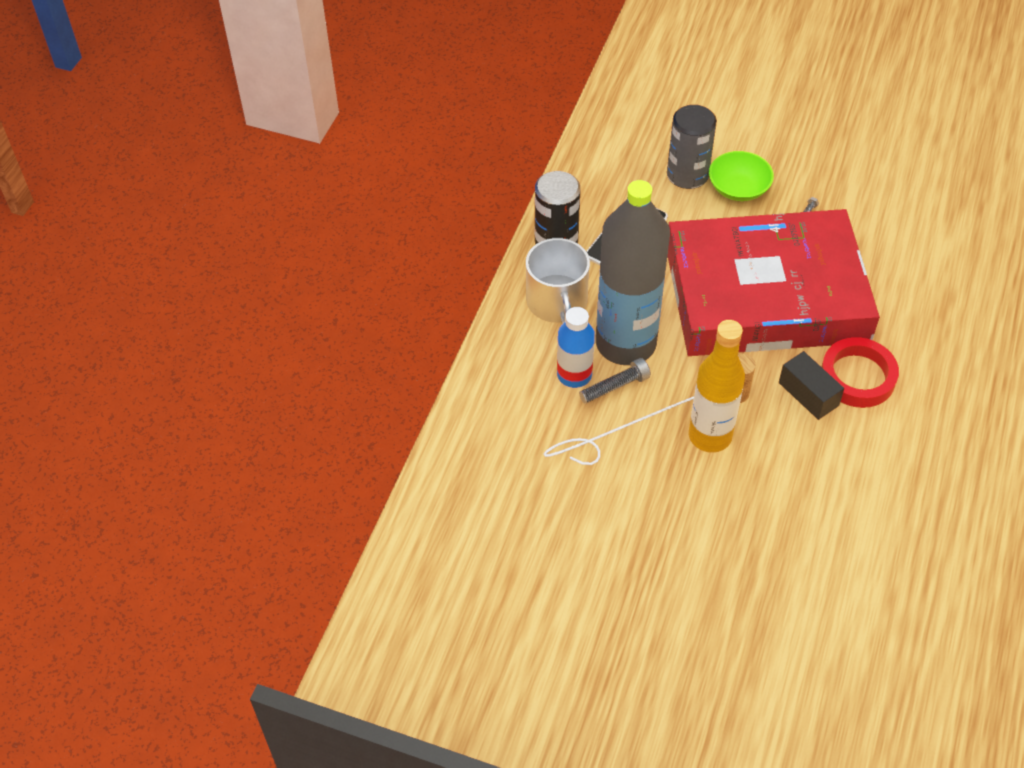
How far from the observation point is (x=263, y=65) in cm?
336.8

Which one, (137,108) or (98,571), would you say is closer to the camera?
(98,571)

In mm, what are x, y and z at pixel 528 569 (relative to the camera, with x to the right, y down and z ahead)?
(21, 237, 1806)

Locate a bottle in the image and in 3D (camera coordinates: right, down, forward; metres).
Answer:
(718,392), at (0.263, 0.011, 1.796)

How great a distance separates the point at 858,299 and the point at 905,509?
314 millimetres

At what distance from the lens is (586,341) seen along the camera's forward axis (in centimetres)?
189.9

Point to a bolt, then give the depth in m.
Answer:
(617,381), 1.951 m

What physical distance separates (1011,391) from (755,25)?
2.692 feet

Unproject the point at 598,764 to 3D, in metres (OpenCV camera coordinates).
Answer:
(0.101, 0.446, 1.654)

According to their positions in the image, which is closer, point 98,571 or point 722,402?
point 722,402

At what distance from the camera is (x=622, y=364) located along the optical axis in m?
1.994

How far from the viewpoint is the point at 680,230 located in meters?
2.064

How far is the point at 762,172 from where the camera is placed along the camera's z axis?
2190 mm

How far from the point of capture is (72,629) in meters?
2.749

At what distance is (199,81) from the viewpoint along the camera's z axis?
3.663 m

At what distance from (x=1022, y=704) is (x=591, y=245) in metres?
0.879

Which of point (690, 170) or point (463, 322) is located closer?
point (690, 170)

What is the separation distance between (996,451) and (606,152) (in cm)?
76.0

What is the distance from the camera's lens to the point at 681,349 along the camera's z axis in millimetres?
2010
